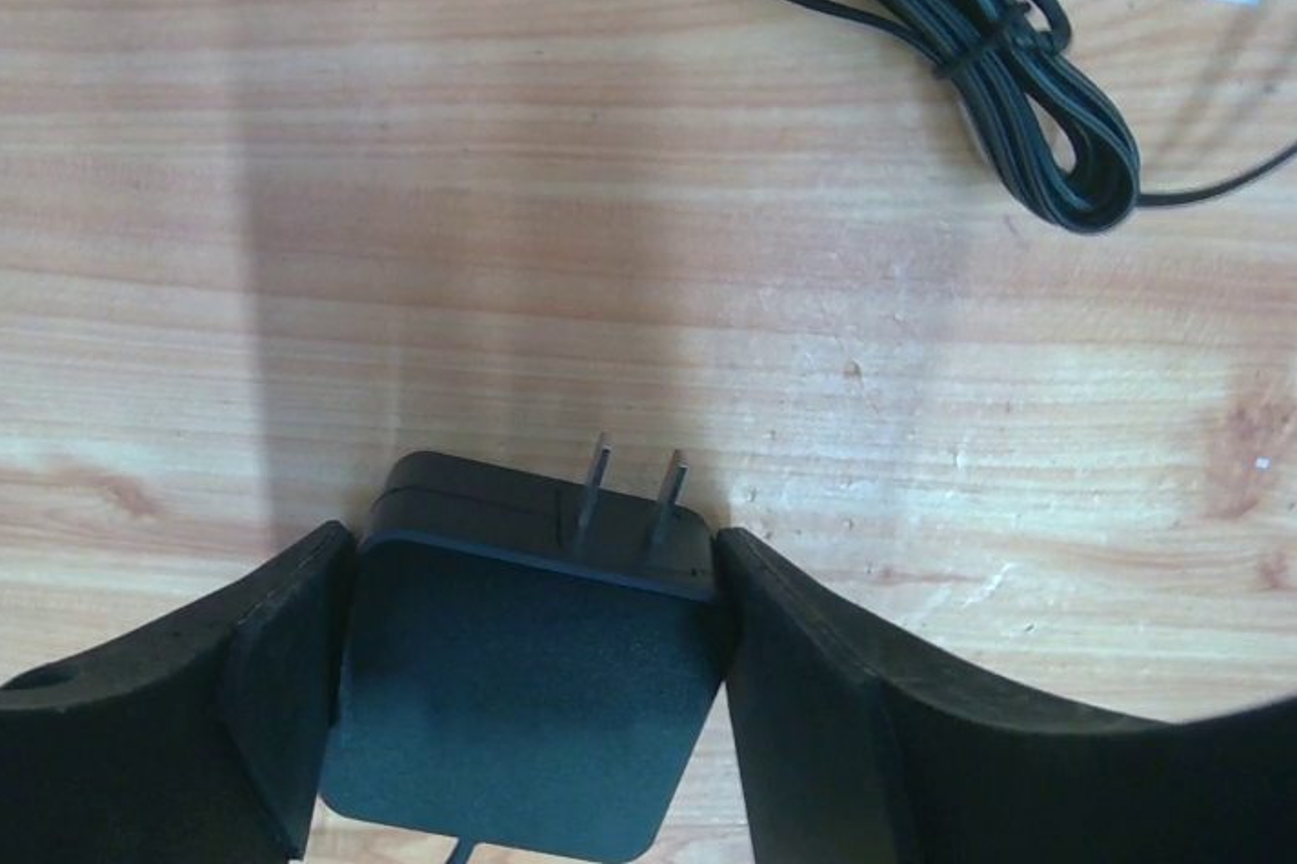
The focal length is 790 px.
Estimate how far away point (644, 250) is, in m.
0.129
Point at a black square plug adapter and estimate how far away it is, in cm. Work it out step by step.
Location: (542, 628)
Opposite edges: (351, 613), (724, 672)
Size in pixels = sqrt((724 - 351)^2 + (672 - 613)^2) = 378 px
Physical size ≈ 6.0 cm
Depth = focal length * physical size / size in pixels = 790 * 6.0 / 378 = 12.5 cm
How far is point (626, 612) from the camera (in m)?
0.122
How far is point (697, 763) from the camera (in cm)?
17.6
